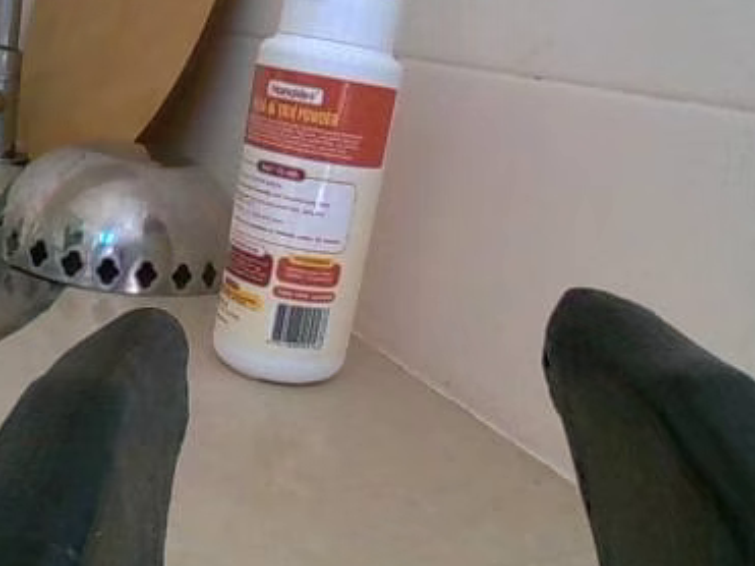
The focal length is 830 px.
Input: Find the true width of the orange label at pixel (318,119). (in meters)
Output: Around 0.027 meters.
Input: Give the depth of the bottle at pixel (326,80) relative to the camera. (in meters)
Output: Around 0.270 meters.
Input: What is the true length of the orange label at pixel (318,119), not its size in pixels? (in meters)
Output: Around 0.047 meters.
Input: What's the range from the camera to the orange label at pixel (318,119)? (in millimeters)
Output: Around 272 millimeters.
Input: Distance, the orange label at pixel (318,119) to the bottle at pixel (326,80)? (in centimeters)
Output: Around 1.3 centimeters.
